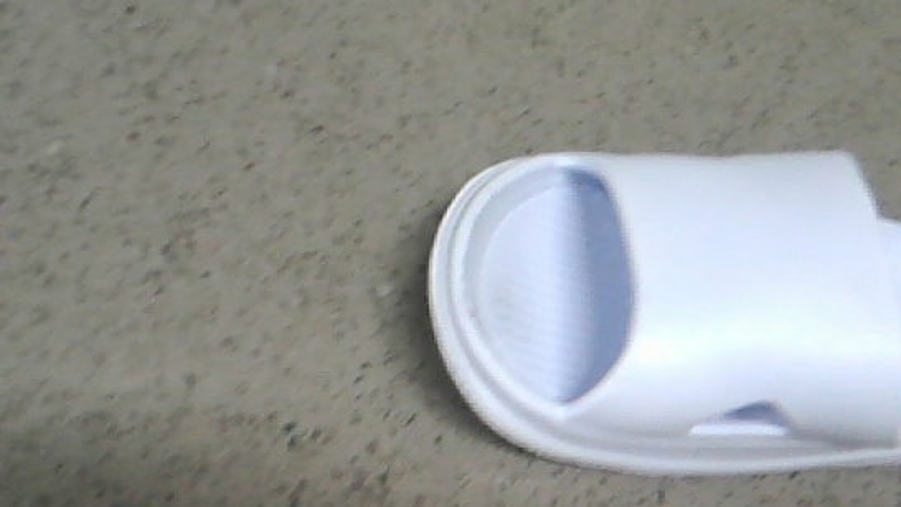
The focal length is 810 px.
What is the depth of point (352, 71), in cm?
25.6
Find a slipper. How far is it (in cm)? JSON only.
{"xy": [644, 312], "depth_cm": 20.8}
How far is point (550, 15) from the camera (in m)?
0.303
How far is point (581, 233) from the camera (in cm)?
24.2
